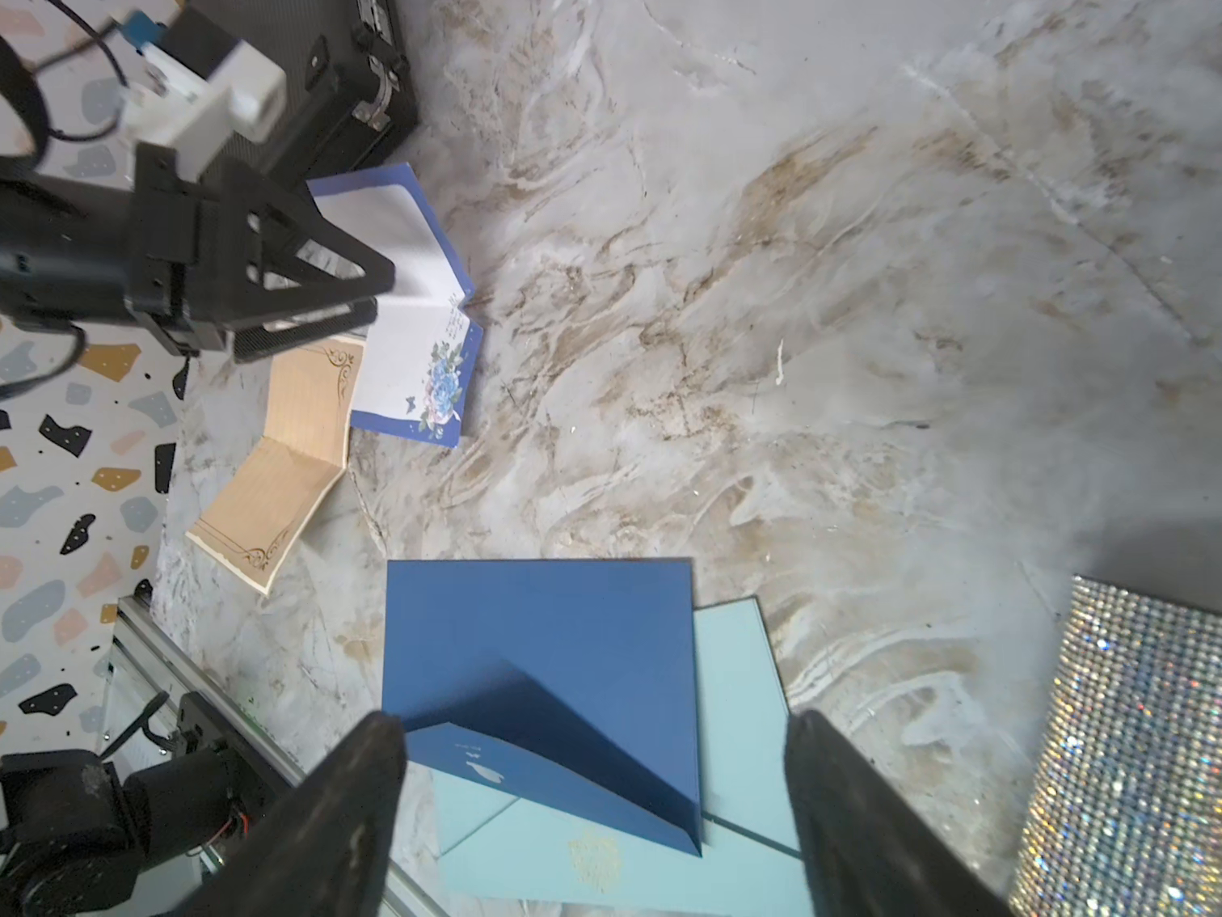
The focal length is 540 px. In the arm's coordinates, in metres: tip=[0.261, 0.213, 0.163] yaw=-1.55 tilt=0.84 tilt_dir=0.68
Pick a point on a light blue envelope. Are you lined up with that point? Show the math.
Light blue envelope: at (519, 851)
Going straight down, the gripper lands at: (812, 620)
Offset right in the picture ~ -0.154 m
Offset up in the picture ~ -0.123 m
Picture right, in the arm's axes = (cos(yaw), sin(yaw)) = (cos(-1.55), sin(-1.55)) = (0.021, -1.000)
Picture up, in the arm's axes = (-sin(yaw), cos(yaw)) = (1.000, 0.021)
Move = offset right * picture right + offset up * picture up = -0.154 * (0.021, -1.000) + (-0.123) * (1.000, 0.021) = (-0.126, 0.151) m
Target = tip + move = (0.261, 0.213) + (-0.126, 0.151) = (0.135, 0.364) m
Distance to move = sqrt((-0.126)**2 + 0.151**2) = 0.197 m
Lined up (within 0.02 m)? 0.197 >= 0.02, so no
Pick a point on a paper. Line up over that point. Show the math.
Paper: at (540, 656)
Going straight down, the gripper lands at: (812, 620)
Offset right in the picture ~ -0.138 m
Offset up in the picture ~ -0.029 m
Picture right, in the arm's axes = (cos(yaw), sin(yaw)) = (cos(-1.55), sin(-1.55)) = (0.021, -1.000)
Picture up, in the arm's axes = (-sin(yaw), cos(yaw)) = (1.000, 0.021)
Move = offset right * picture right + offset up * picture up = -0.138 * (0.021, -1.000) + (-0.029) * (1.000, 0.021) = (-0.032, 0.137) m
Target = tip + move = (0.261, 0.213) + (-0.032, 0.137) = (0.229, 0.350) m
Distance to move = sqrt((-0.032)**2 + 0.137**2) = 0.141 m
Lined up before the move (within 0.02 m)? 0.141 >= 0.02, so no
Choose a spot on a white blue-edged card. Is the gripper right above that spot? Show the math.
White blue-edged card: at (422, 339)
Going straight down, the gripper lands at: (812, 620)
Offset right in the picture ~ -0.235 m
Offset up in the picture ~ 0.147 m
Picture right, in the arm's axes = (cos(yaw), sin(yaw)) = (cos(-1.55), sin(-1.55)) = (0.021, -1.000)
Picture up, in the arm's axes = (-sin(yaw), cos(yaw)) = (1.000, 0.021)
Move = offset right * picture right + offset up * picture up = -0.235 * (0.021, -1.000) + 0.147 * (1.000, 0.021) = (0.142, 0.238) m
Target = tip + move = (0.261, 0.213) + (0.142, 0.238) = (0.403, 0.451) m
Distance to move = sqrt(0.142**2 + 0.238**2) = 0.277 m
Lined up (within 0.02 m)? 0.277 >= 0.02, so no
